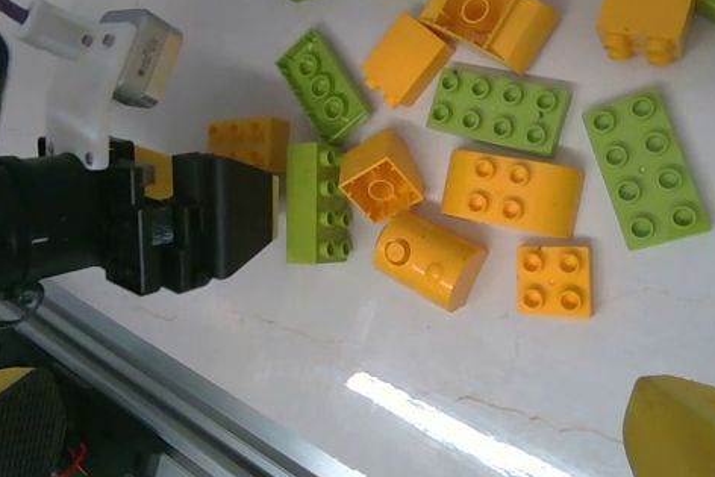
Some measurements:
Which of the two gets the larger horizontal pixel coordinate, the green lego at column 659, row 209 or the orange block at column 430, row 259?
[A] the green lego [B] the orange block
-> [A] the green lego
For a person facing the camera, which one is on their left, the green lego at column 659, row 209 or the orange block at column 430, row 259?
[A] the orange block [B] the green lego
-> [B] the green lego
